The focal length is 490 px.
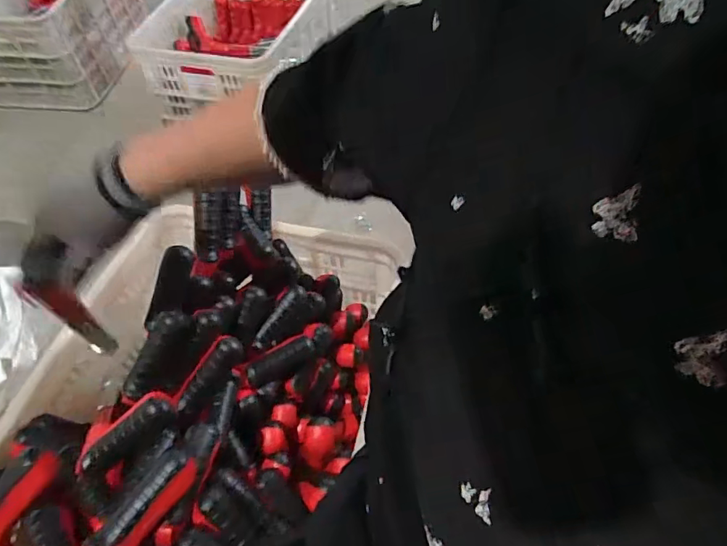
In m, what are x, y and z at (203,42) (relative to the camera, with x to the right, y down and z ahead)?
(-0.447, -0.646, 1.368)

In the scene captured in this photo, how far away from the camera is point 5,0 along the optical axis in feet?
4.538

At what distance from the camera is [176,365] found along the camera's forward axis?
1.835ft

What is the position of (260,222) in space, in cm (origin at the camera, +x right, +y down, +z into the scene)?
(-15.3, -7.5, 72.2)

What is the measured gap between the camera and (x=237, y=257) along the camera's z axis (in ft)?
2.187

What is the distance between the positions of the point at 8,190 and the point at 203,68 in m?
0.600

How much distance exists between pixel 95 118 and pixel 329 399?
49.63 inches

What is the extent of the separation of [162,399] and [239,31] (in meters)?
1.304

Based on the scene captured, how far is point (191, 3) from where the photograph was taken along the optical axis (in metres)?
1.437

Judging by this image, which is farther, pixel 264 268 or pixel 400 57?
pixel 264 268

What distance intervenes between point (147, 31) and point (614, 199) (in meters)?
1.407

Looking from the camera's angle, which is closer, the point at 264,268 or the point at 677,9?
the point at 677,9

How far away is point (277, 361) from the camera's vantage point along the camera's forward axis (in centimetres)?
66.0

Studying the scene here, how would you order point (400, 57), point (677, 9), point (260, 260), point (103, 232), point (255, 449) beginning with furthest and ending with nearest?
point (260, 260), point (255, 449), point (103, 232), point (400, 57), point (677, 9)

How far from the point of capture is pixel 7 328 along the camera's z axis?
0.667 m

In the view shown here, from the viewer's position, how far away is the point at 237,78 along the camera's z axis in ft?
3.717

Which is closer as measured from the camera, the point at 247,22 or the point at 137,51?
the point at 137,51

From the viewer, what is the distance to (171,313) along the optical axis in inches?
21.53

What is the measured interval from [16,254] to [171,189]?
112.3 centimetres

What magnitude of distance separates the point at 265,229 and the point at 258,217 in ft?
0.073

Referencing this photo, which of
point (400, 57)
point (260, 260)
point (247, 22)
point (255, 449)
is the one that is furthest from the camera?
point (247, 22)

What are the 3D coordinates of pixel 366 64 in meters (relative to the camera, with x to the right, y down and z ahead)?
(0.002, -0.139, 0.325)

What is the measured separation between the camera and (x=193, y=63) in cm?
110.8
